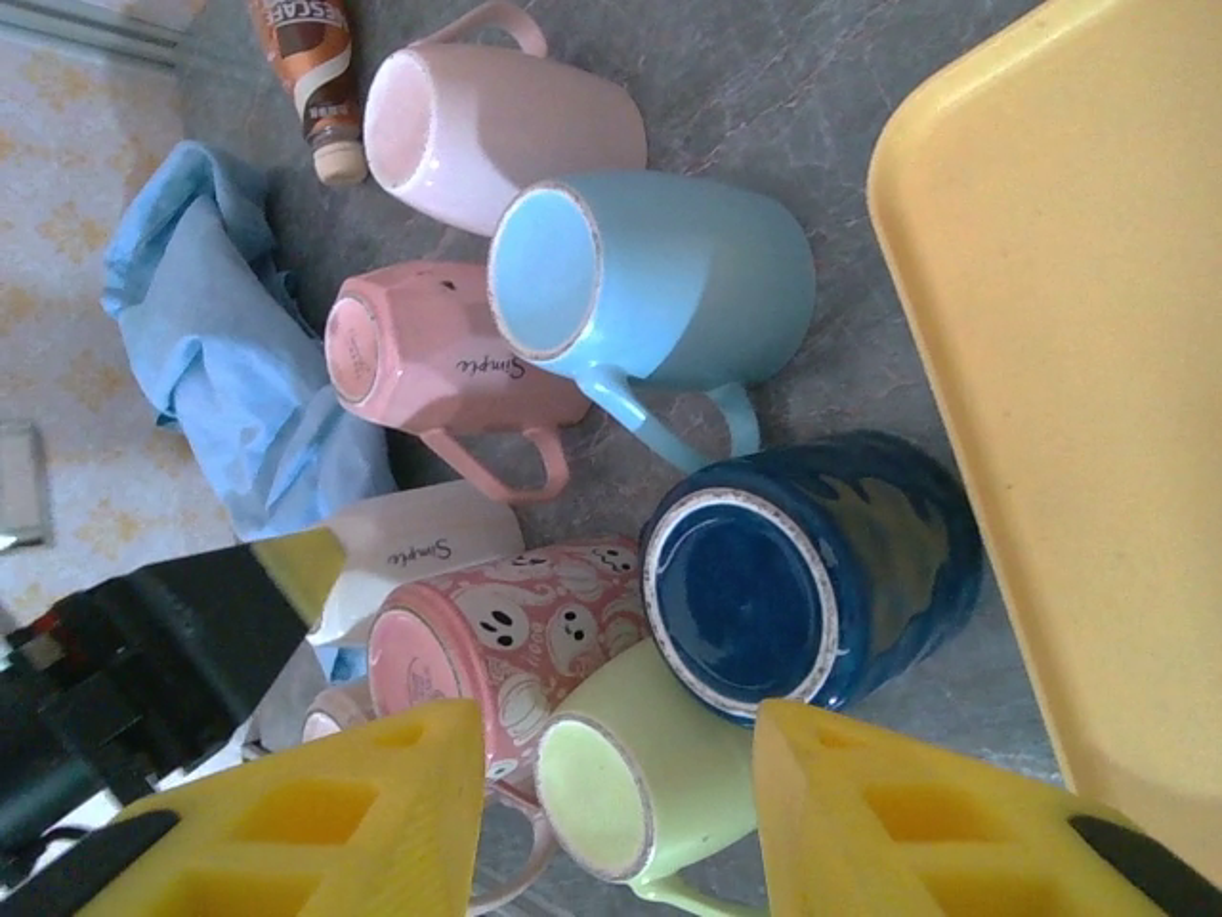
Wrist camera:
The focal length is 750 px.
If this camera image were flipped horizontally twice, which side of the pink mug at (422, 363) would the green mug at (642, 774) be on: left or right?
right
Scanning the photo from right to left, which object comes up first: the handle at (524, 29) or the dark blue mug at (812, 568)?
the dark blue mug
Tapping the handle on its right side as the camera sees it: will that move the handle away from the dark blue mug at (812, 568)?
yes
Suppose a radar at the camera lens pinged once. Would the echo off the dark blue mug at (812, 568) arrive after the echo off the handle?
no
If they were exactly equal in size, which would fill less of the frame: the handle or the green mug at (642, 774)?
the handle
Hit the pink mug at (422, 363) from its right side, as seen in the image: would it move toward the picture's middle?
no
